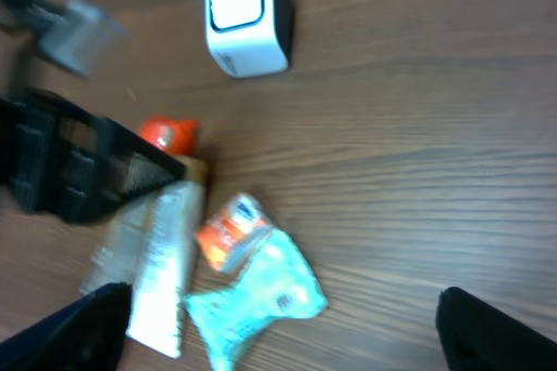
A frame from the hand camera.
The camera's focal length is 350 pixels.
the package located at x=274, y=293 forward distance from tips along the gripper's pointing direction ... 17.4 centimetres
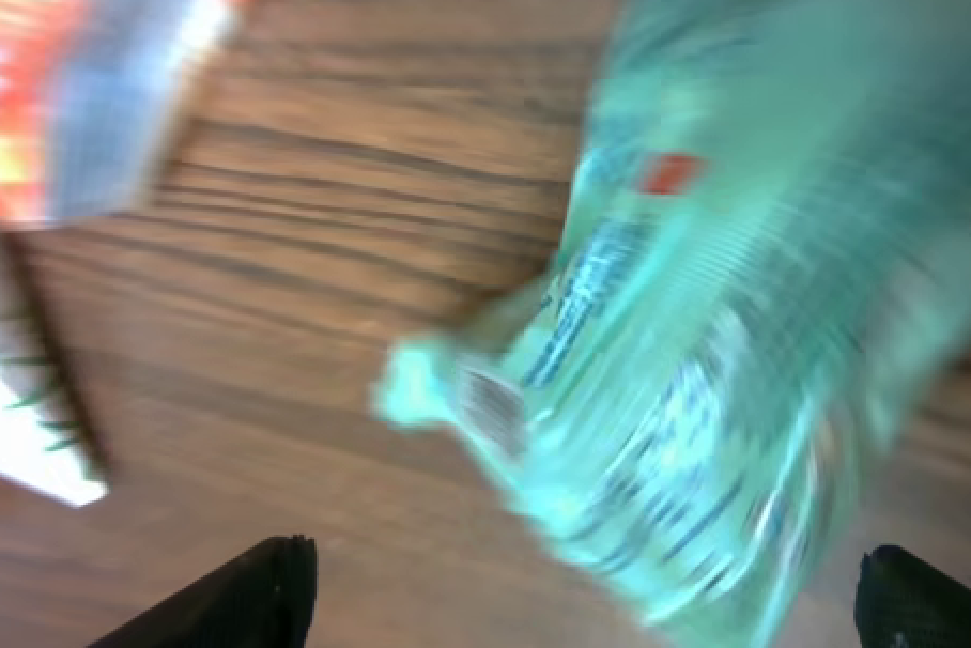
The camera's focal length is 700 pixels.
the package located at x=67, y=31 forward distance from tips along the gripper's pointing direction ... 4.1 centimetres
